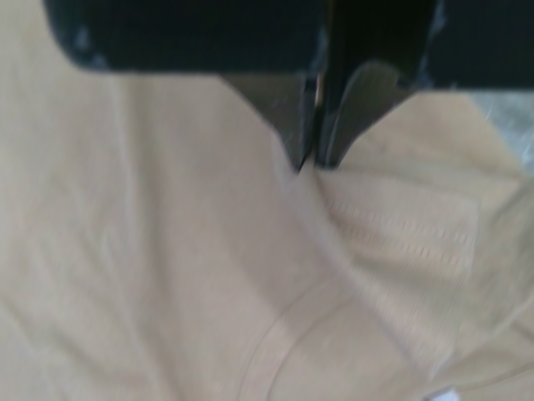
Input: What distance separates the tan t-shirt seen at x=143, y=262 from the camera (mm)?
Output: 269
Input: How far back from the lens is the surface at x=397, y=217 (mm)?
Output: 143
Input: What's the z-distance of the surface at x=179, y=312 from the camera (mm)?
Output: 261
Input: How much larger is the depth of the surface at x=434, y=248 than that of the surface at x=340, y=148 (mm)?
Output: 21
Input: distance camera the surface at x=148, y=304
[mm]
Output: 265
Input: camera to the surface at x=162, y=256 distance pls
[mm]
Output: 268
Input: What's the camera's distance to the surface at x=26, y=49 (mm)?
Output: 306
